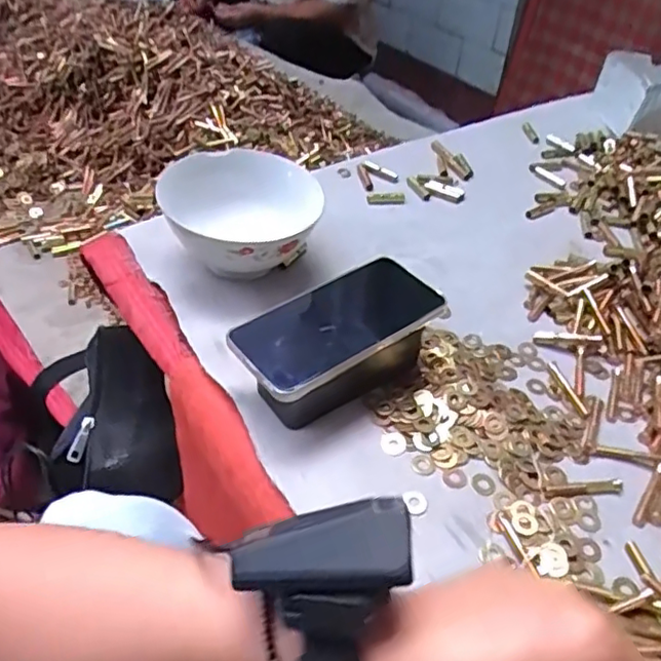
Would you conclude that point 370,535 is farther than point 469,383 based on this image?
No

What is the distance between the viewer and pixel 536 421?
475 mm

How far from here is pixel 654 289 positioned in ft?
1.81

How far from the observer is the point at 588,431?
473 mm

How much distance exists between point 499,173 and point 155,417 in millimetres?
496

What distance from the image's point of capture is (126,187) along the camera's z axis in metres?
1.00

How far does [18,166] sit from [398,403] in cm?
84.1

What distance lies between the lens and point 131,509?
0.37 m

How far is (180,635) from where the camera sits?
0.25m

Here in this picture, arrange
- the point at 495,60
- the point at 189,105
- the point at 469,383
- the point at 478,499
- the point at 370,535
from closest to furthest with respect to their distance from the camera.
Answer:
the point at 370,535 < the point at 478,499 < the point at 469,383 < the point at 189,105 < the point at 495,60

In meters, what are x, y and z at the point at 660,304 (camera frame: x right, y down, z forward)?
(0.290, -0.023, 0.542)

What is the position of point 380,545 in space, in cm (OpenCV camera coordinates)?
(1.9, 8.2, 23.4)

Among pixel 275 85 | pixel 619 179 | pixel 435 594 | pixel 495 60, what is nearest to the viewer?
pixel 435 594

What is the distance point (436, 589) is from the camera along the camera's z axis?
277 millimetres

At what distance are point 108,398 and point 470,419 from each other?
14.44 inches

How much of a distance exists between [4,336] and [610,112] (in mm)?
883

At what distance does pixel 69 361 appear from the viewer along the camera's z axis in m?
0.77

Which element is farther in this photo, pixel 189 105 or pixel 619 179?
pixel 189 105

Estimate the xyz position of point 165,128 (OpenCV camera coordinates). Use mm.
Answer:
(-260, -318, 972)

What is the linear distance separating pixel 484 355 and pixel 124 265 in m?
0.34

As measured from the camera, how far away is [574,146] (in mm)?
837

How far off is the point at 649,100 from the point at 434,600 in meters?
0.77

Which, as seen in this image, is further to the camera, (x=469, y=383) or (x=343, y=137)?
(x=343, y=137)
